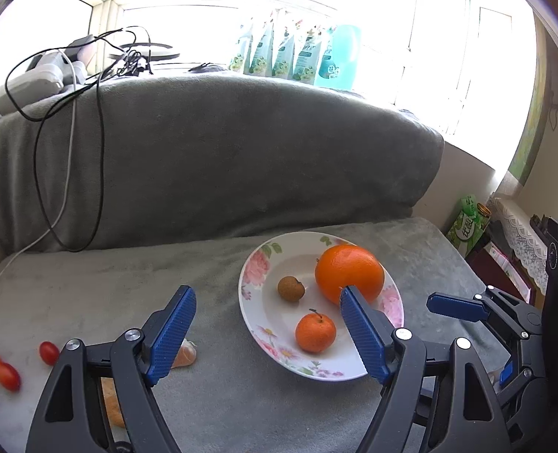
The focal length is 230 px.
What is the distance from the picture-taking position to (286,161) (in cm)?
27.7

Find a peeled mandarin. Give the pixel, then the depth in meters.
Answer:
(184,357), 0.157 meters

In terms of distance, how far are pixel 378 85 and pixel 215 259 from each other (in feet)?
4.545

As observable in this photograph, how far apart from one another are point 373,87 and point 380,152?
112.0 cm

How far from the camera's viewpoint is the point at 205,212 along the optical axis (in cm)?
28.2

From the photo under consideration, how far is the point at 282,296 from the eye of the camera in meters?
0.227

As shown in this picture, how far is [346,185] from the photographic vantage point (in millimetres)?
342

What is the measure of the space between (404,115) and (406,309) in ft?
1.021

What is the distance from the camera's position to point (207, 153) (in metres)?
0.232

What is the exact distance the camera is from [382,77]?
105.1 centimetres

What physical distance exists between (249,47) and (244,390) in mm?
687

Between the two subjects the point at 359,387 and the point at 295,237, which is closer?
the point at 359,387

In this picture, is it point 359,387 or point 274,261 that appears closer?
point 359,387

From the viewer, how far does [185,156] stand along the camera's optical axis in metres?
0.223

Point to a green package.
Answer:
(467, 222)

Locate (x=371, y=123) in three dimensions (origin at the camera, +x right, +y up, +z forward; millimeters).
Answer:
(134, 147, 284)

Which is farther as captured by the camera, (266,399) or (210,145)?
(210,145)

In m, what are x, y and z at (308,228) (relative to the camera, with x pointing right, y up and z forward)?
(0.046, -0.003, 0.350)

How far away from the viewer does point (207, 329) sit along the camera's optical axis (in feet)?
0.632
